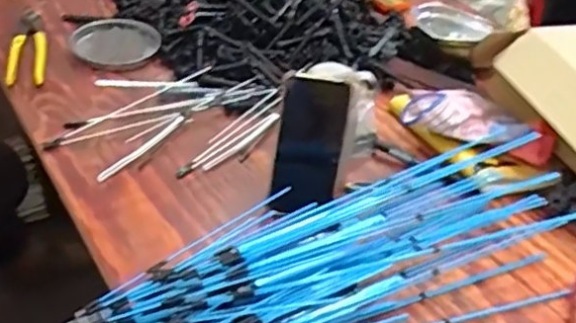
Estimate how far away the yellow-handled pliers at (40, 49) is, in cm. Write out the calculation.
Edge pixels: (22, 15), (14, 84)
Physical size across the view ≈ 10.4 cm
Size in pixels = √((22 - 14)² + (84 - 15)²) = 69 px
Focal length ≈ 620 px
Depth = focal length · physical size / size in pixels = 620 · 10.4 / 69 = 93.4 cm
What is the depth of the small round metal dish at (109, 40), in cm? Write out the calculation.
Edge pixels: (68, 42), (161, 42)
Physical size across the view ≈ 14.5 cm
Size in pixels = 161 - 68 = 93 px
Depth = focal length · physical size / size in pixels = 620 · 14.5 / 93 = 96.7 cm
